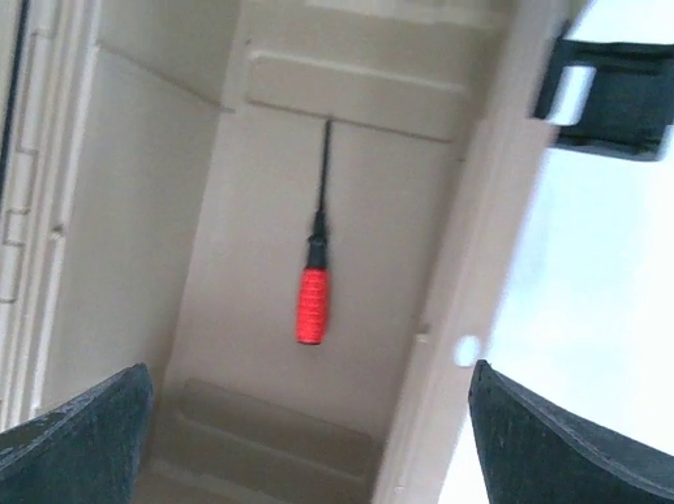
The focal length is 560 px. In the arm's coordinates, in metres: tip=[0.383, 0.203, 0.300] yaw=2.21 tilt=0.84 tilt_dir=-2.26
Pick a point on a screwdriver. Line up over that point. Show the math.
Screwdriver: pixel (312, 318)
Spot straight below the gripper: (409, 303)
Offset right in the image ≈ -0.072 m
Offset up in the image ≈ -0.011 m
Image right, in the arm's axes = (cos(yaw), sin(yaw)) = (cos(2.21), sin(2.21)) = (-0.597, 0.803)
Image up, in the arm's axes = (-sin(yaw), cos(yaw)) = (-0.803, -0.597)
Move = offset right · image right + offset up · image up = -0.072 · (-0.597, 0.803) + (-0.011) · (-0.803, -0.597) = (0.052, -0.051) m
New position = tip + move = (0.383, 0.203) + (0.052, -0.051) = (0.435, 0.152) m
Length of the move = √(0.052² + (-0.051)²) = 0.073 m
Lined up already (within 0.02 m)? 0.073 ≥ 0.02, so no
